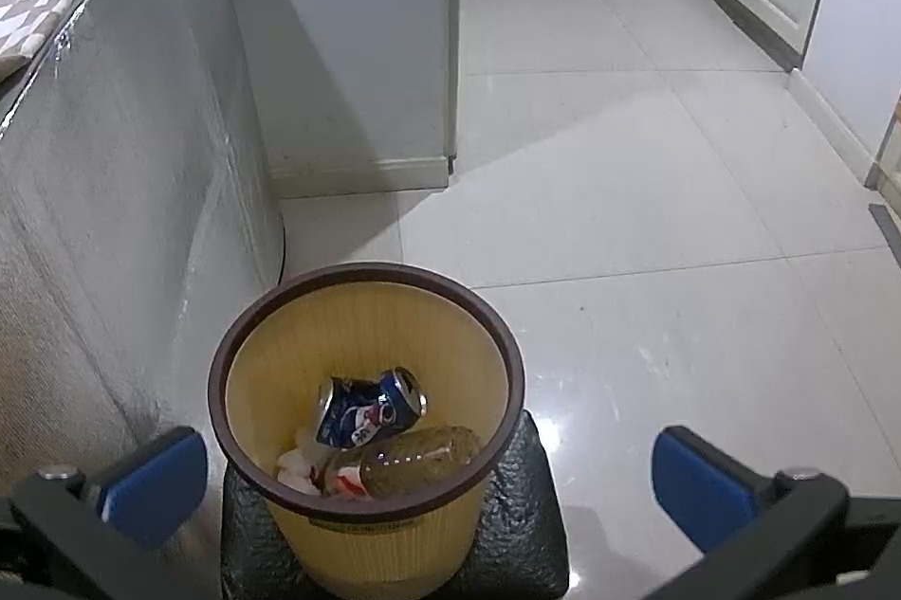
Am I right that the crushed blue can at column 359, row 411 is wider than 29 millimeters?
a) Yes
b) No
a

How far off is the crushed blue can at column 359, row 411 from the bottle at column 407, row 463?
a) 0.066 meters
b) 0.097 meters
a

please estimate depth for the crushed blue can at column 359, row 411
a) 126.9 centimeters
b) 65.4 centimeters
b

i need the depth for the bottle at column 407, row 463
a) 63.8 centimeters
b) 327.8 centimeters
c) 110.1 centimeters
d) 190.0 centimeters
a

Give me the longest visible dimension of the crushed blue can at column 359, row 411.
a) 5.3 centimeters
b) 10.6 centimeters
b

